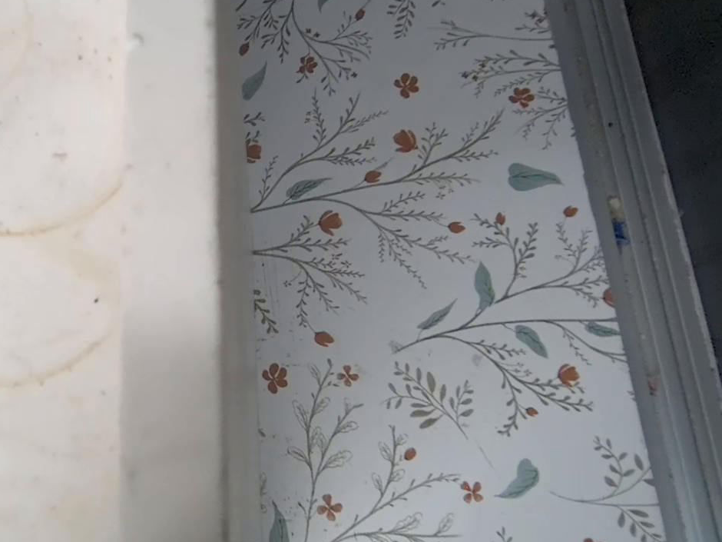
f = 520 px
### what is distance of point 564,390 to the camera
Maybe 360 mm.

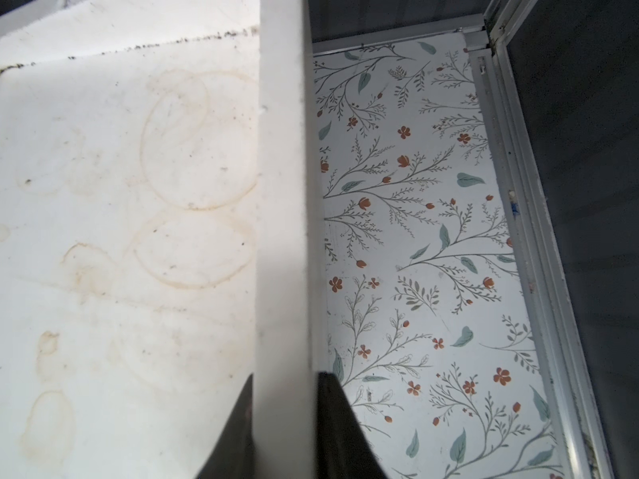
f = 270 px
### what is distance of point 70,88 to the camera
Maybe 131 mm.

